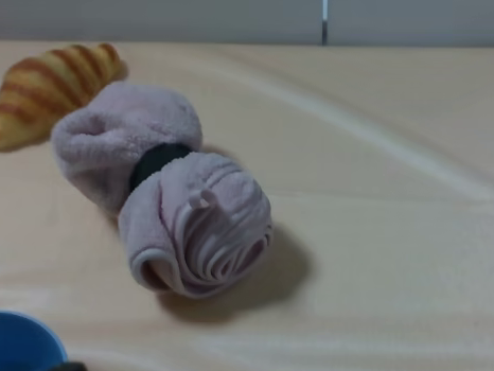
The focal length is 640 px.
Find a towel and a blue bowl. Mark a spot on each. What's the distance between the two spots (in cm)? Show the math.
Towel: pixel (195, 221), depth ≈ 41.6 cm
Blue bowl: pixel (18, 348), depth ≈ 40.6 cm
Difference across the image ≈ 13.4 cm
Depth difference = 41.6 − 40.6 = 1.0 cm
Total distance = √(difference across the image² + depth difference²) = √(13.4² + 1.0²) = 13.4 cm
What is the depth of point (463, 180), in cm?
54.1
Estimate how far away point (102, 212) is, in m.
0.52
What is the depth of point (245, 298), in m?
0.46
